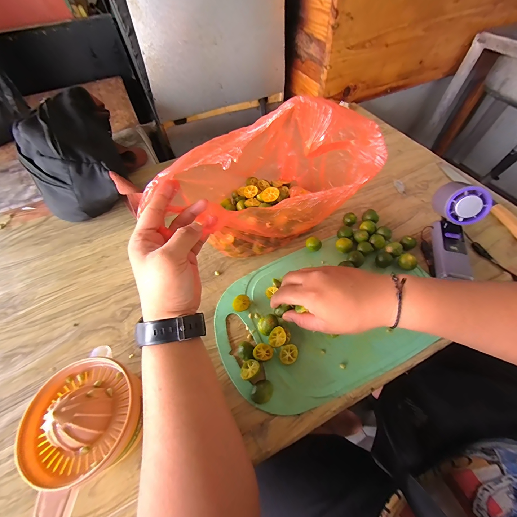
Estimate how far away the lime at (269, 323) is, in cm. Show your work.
Edges: (275, 315), (259, 332)
Physical size: about 3.1 cm
Size in pixels = sqrt((275 - 259)^2 + (332 - 315)^2) = 23 px
Focal length: about 250 px
Distance = focal length * physical size / size in pixels = 250 * 3.1 / 23 = 33.7 cm
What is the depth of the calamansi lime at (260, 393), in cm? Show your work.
Edges: (262, 379), (262, 404)
Physical size: about 3.0 cm
Size in pixels = 404 - 379 = 25 px
Distance = focal length * physical size / size in pixels = 250 * 3.0 / 25 = 30.0 cm
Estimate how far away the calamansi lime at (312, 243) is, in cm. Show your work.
Edges: (305, 244), (321, 244)
Physical size: about 2.8 cm
Size in pixels = 321 - 305 = 16 px
Distance = focal length * physical size / size in pixels = 250 * 2.8 / 16 = 43.8 cm
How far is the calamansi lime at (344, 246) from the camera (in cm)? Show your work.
Edges: (335, 245), (353, 245)
Physical size: about 3.0 cm
Size in pixels = 353 - 335 = 18 px
Distance = focal length * physical size / size in pixels = 250 * 3.0 / 18 = 41.7 cm
